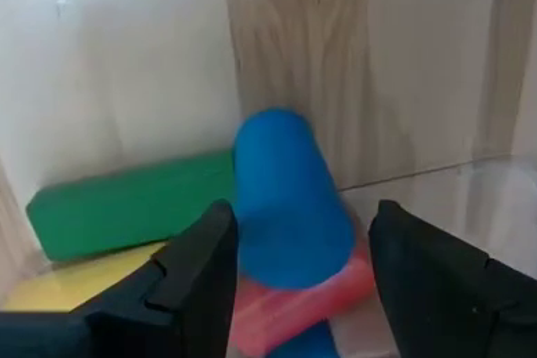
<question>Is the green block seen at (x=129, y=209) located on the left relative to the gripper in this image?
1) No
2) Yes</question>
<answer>2)</answer>
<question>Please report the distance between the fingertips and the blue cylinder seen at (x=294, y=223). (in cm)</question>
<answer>0.2 centimetres</answer>
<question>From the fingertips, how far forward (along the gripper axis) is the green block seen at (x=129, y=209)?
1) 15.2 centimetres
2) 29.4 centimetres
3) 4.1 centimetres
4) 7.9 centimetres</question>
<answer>3)</answer>
